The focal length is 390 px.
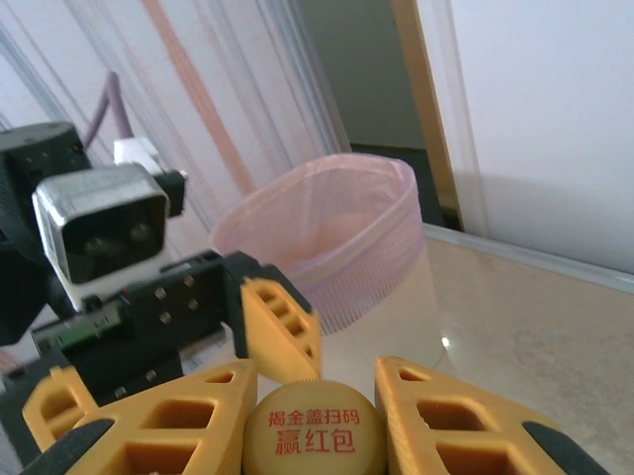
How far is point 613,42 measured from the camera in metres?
0.492

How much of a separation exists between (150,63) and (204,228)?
0.317 metres

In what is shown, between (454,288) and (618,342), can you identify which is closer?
(618,342)

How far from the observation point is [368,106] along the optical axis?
114.61 inches

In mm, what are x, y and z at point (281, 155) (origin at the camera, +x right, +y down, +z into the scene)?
(-73, -176, 868)

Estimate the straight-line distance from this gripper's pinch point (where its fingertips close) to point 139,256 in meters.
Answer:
0.114

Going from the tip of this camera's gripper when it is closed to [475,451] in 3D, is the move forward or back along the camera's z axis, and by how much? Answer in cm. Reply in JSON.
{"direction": "back", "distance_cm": 3.5}

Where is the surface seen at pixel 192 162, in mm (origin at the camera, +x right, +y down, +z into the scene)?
(-237, -141, 756)

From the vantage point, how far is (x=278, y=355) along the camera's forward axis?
198mm

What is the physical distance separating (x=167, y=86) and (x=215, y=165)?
16.7 cm

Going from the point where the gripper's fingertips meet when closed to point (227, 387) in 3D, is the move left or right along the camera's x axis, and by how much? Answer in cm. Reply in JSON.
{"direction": "left", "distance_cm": 1.8}

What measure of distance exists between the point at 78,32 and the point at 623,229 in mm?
919

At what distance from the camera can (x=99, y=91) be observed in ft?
2.095

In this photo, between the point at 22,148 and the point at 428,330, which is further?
the point at 428,330

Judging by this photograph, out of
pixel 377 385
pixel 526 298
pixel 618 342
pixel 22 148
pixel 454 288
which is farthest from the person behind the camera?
pixel 454 288

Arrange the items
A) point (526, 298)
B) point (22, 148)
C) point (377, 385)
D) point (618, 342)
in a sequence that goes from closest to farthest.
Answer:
1. point (377, 385)
2. point (22, 148)
3. point (618, 342)
4. point (526, 298)

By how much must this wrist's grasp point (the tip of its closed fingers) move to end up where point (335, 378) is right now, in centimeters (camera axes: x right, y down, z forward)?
(2.6, 15.0, 40.6)

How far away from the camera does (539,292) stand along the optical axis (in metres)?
0.630

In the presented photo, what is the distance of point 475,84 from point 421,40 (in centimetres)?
12.7

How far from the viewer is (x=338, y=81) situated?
9.827 feet

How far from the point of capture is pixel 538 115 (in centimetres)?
61.9

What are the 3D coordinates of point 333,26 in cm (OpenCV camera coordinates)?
(12.9, -144.3, 267.7)

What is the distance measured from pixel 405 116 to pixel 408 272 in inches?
95.29

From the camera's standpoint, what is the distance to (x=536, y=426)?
6.2cm

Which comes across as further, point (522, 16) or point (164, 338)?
point (522, 16)

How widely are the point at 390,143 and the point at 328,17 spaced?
98.8 centimetres

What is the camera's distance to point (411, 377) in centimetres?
8.1
